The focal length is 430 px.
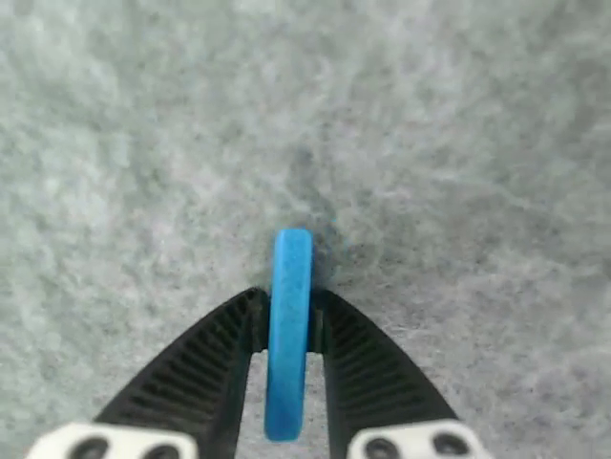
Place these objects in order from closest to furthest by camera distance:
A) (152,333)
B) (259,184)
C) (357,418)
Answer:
(357,418)
(259,184)
(152,333)

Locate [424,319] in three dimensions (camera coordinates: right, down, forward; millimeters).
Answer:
(32, 26, 123)

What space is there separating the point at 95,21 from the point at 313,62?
0.151ft

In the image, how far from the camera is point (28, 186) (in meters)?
0.107

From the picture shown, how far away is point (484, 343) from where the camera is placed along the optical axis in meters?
0.127

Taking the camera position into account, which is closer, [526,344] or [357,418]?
[357,418]

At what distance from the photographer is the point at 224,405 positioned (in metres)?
0.087

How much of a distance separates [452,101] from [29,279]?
12.0cm

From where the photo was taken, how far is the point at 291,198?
10.7 centimetres

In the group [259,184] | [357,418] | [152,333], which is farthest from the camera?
[152,333]

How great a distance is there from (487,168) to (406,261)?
0.101ft

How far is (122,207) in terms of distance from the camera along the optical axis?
0.357 feet

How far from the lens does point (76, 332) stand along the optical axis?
5.01 inches

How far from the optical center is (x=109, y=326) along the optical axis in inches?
4.96

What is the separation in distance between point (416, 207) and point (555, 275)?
44 millimetres

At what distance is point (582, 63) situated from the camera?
0.304ft

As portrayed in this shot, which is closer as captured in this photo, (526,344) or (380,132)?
(380,132)

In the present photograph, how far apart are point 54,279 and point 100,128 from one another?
0.155ft

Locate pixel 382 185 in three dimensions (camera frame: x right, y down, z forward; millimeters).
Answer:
(17, -11, 105)

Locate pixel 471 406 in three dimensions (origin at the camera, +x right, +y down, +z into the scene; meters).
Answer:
(0.050, 0.056, 0.138)

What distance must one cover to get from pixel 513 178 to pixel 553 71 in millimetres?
25

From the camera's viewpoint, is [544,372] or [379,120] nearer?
[379,120]

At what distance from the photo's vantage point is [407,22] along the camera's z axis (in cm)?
8.9
